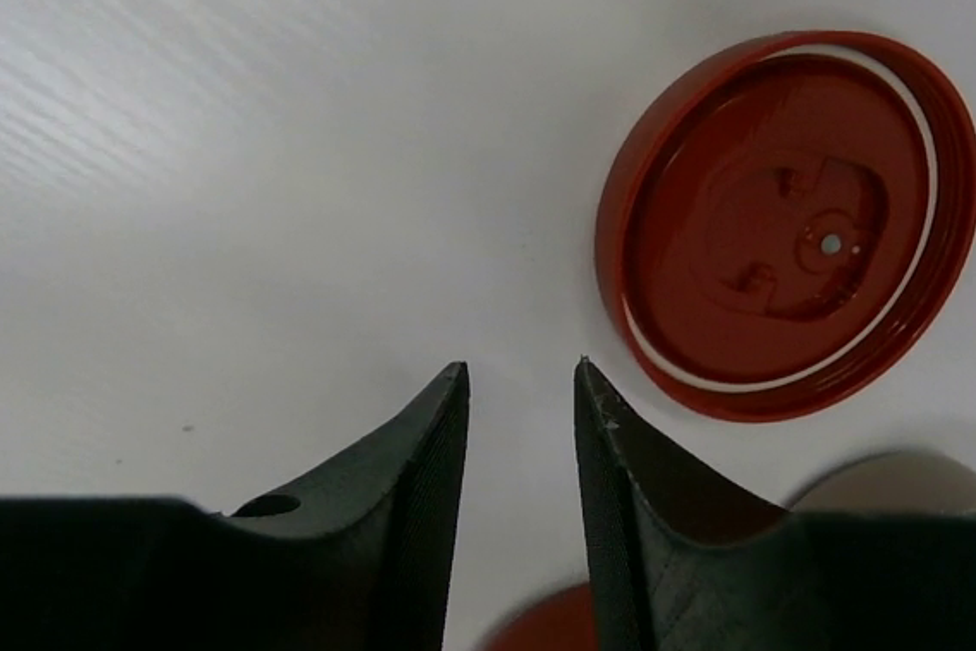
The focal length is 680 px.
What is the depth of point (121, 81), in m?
0.151
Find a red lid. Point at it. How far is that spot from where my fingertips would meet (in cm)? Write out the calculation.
Where the fingertips would meet: pixel (515, 382), depth ~ 14.9 cm
Red lid: pixel (791, 200), depth ~ 19.8 cm
Ahead = object depth - fingertip depth = 19.8 - 14.9 = 4.9 cm
Right of the fingertips ~ 8.0 cm
Down from the fingertips ~ -4.7 cm
Distance = sqrt(ahead**2 + right**2 + down**2) = sqrt(4.9**2 + 8.0**2 + (-4.7)**2) = 10.5 cm
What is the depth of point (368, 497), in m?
0.081
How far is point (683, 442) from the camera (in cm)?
22.9
